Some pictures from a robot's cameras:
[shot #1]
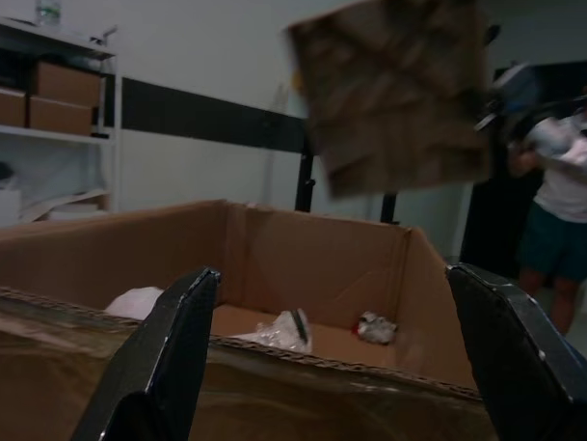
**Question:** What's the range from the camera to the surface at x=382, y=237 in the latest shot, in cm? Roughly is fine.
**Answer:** 53

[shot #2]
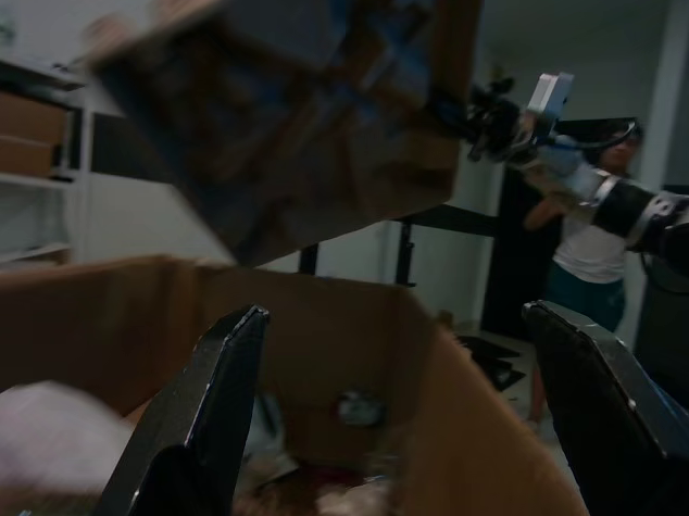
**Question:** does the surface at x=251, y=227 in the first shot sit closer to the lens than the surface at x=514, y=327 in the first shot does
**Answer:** no

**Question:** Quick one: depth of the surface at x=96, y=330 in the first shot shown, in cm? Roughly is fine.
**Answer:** 16

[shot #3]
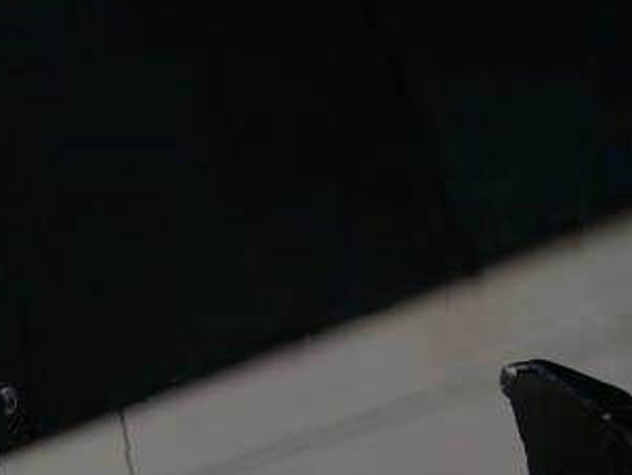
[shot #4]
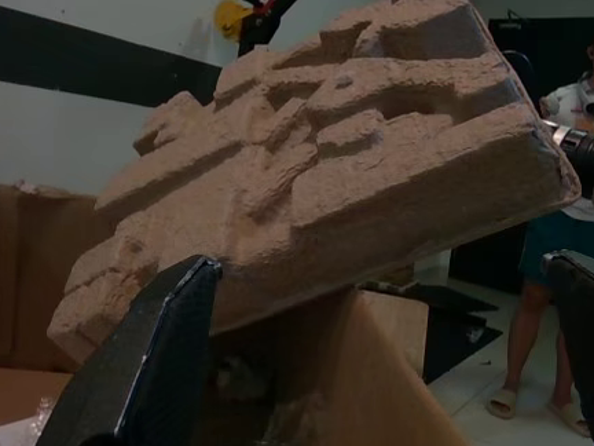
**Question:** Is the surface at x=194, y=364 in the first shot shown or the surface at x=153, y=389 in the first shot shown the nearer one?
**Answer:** surface at x=153, y=389 in the first shot shown

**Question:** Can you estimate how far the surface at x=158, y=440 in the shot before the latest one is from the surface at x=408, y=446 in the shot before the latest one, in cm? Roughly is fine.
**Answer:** 25

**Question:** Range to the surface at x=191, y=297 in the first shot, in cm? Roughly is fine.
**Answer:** 9

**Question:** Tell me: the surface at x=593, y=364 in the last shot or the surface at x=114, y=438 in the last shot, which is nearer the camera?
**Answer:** surface at x=114, y=438 in the last shot

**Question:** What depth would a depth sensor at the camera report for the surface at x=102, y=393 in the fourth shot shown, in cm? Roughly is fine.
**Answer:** 7

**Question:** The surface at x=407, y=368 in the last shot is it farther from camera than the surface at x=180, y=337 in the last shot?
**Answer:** yes

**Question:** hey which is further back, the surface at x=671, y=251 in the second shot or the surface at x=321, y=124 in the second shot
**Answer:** surface at x=671, y=251 in the second shot

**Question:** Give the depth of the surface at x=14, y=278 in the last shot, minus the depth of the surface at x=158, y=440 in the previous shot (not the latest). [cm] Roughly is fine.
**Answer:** -41

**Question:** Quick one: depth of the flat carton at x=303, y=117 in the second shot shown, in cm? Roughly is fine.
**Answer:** 34

